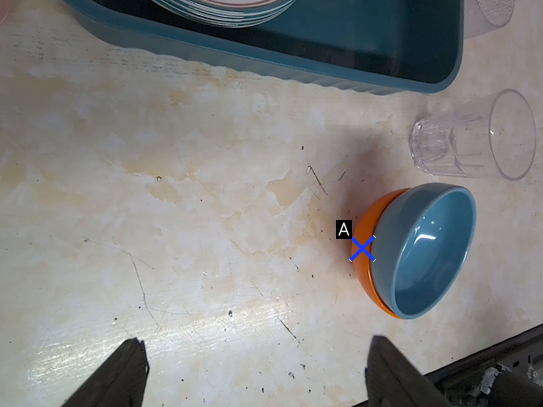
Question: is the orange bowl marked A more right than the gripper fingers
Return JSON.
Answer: {"estimate": true}

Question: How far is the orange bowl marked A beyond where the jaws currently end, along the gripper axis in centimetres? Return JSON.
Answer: {"estimate_cm": 15.7}

